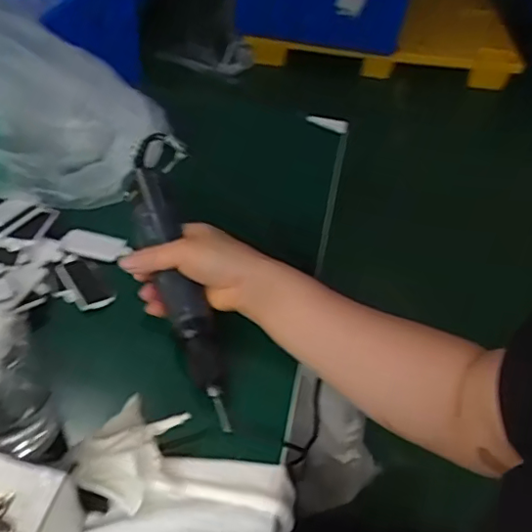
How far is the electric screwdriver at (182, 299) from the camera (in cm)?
48.8
